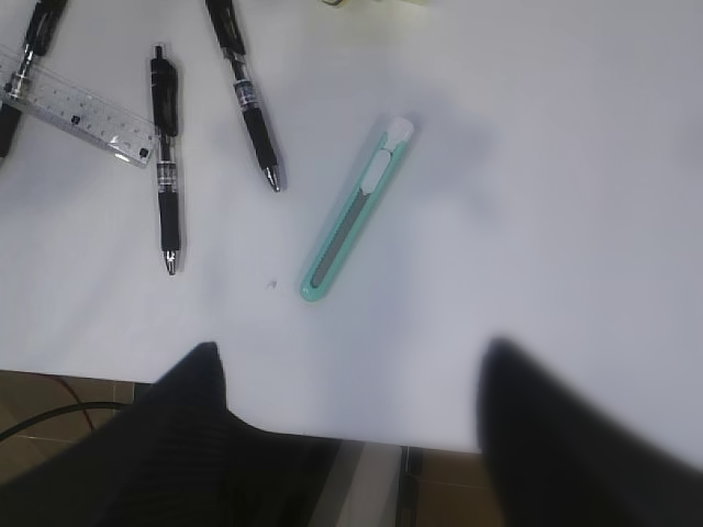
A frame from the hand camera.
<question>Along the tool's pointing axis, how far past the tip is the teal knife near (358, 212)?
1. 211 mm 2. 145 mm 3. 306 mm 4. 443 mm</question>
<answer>1</answer>
